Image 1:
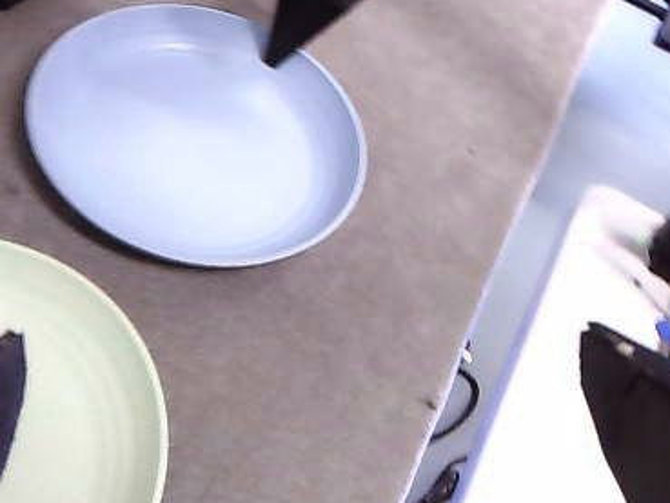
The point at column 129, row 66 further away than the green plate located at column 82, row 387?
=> yes
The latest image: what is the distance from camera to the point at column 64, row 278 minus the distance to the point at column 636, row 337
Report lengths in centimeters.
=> -13.8 centimetres
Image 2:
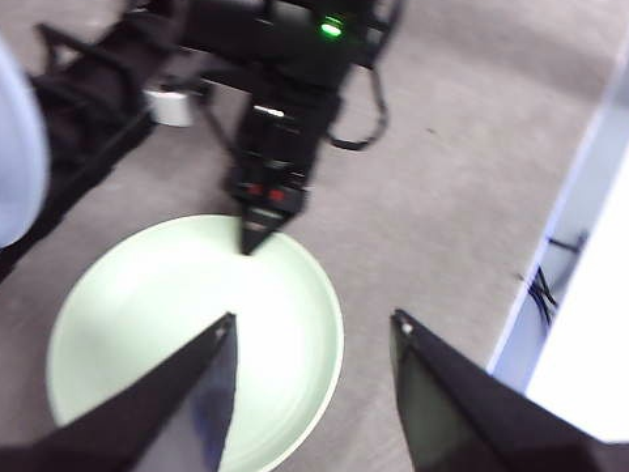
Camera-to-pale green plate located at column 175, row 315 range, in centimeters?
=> 45.2 centimetres
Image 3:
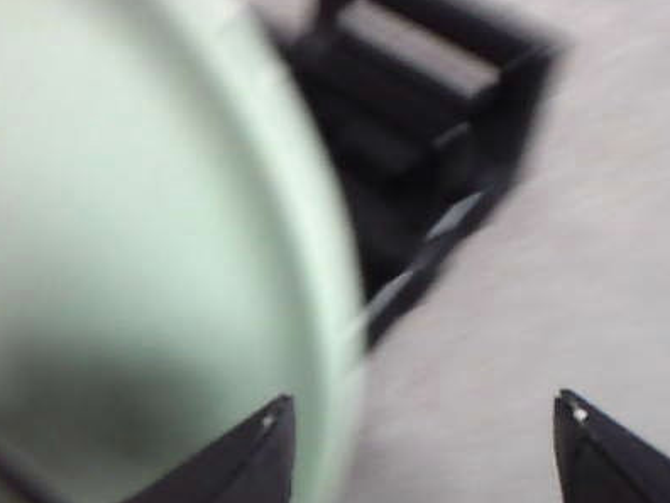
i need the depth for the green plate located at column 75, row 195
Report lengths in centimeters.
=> 21.2 centimetres
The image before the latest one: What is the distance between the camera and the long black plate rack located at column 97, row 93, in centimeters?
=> 49.8 centimetres
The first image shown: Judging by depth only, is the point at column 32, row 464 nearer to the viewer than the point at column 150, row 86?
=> yes
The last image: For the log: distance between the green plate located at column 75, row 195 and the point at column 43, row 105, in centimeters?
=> 2.4 centimetres
